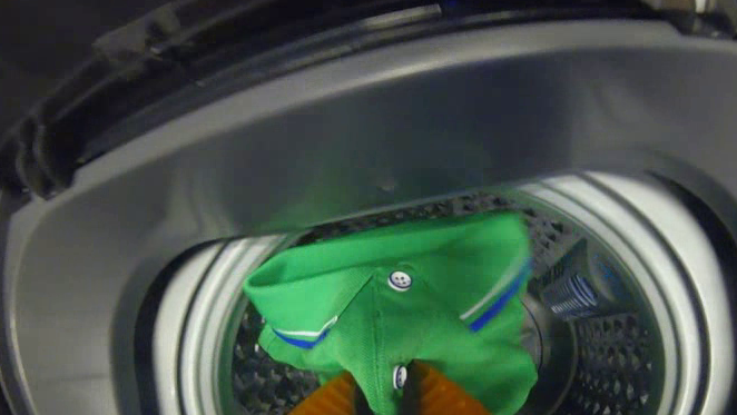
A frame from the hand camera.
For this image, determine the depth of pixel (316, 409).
It's 0.103 m away.
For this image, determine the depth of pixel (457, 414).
It's 0.095 m away.
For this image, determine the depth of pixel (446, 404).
It's 0.102 m away.
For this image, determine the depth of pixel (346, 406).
It's 0.106 m away.
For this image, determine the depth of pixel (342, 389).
It's 0.117 m away.
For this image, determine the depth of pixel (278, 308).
It's 0.147 m away.
